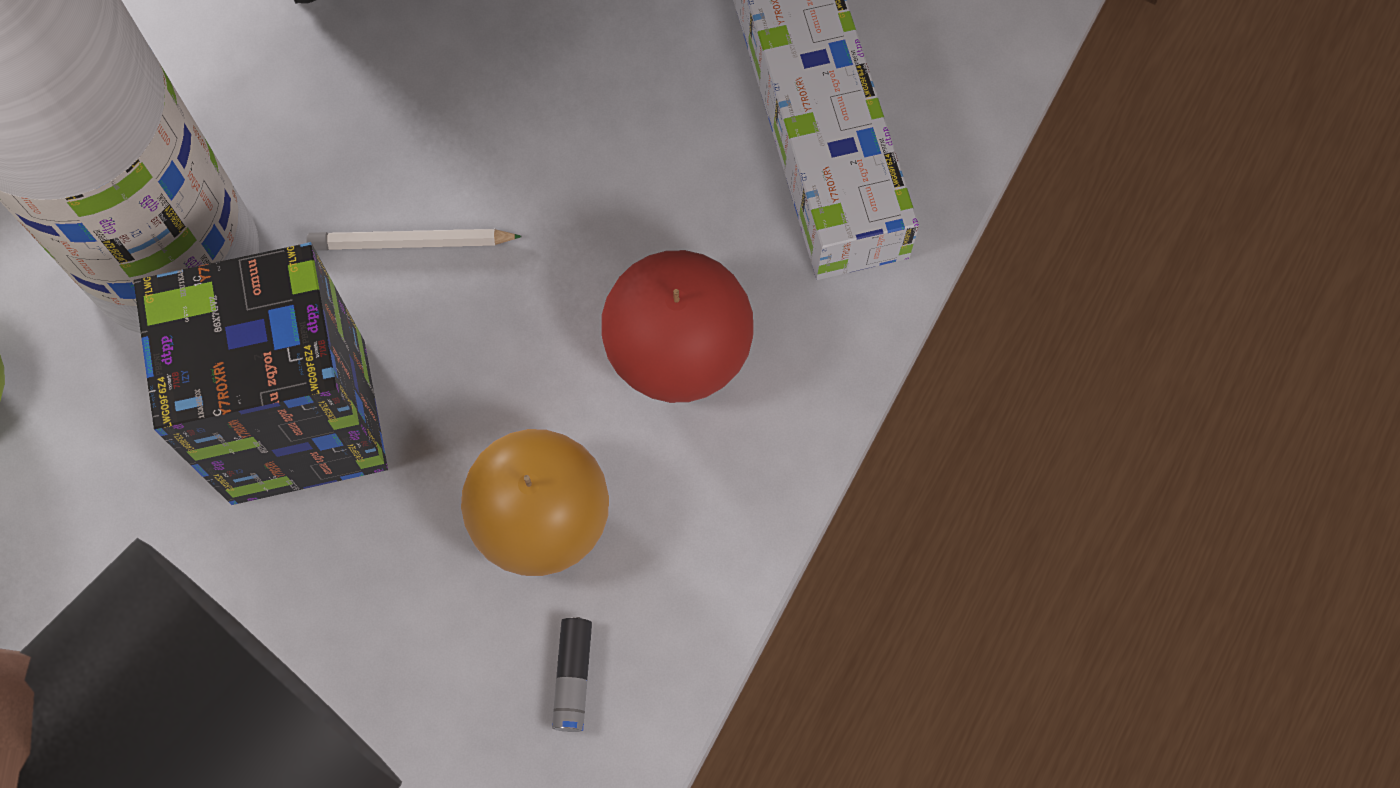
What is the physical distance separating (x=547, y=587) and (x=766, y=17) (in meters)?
0.303

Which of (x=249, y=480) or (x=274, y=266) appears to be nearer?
(x=274, y=266)

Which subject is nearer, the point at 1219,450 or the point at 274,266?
the point at 274,266

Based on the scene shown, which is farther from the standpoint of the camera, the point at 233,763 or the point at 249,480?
the point at 249,480

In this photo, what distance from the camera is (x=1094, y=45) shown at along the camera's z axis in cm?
184.7

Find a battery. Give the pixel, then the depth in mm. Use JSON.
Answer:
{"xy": [572, 675], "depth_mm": 749}

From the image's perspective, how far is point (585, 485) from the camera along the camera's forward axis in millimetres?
737

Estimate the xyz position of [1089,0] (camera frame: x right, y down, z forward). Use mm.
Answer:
(207, -209, 879)

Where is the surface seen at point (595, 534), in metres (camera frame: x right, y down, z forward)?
(-0.047, 0.063, 0.746)

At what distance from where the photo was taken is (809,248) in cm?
82.4

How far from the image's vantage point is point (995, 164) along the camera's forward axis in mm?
848

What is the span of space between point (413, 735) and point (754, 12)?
0.388 metres

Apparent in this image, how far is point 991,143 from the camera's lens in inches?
33.52

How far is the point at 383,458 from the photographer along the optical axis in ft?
2.577

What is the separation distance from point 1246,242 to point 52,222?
54.28 inches

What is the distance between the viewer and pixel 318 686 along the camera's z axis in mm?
762

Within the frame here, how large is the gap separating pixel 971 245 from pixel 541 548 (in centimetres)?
27.2

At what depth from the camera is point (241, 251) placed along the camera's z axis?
0.804 metres
